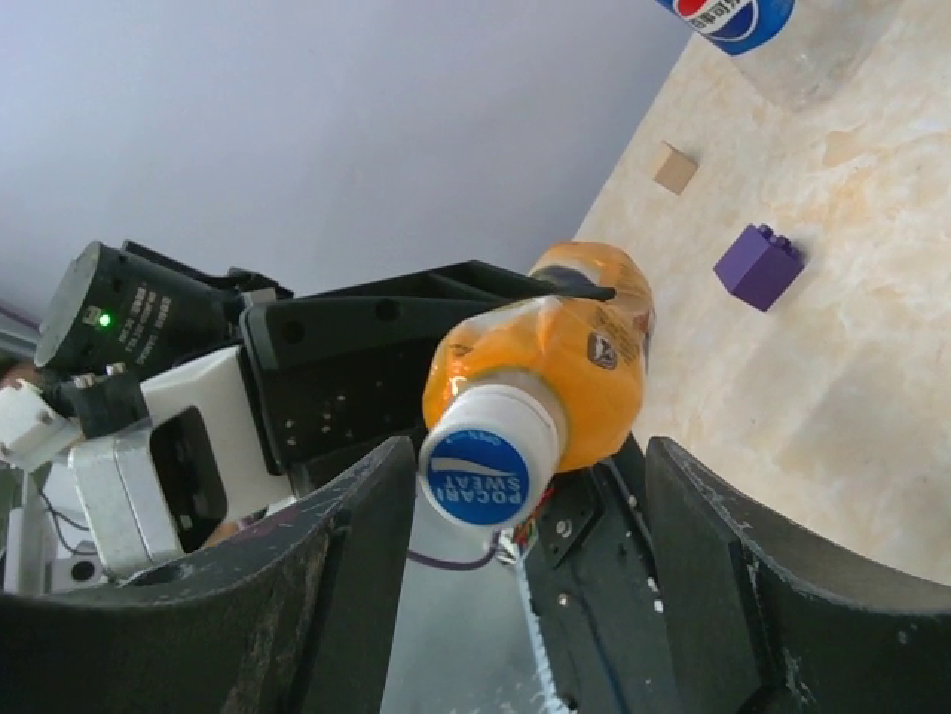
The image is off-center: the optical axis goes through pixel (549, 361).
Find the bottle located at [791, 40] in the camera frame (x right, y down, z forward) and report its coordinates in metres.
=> (0.156, -0.207, 0.411)
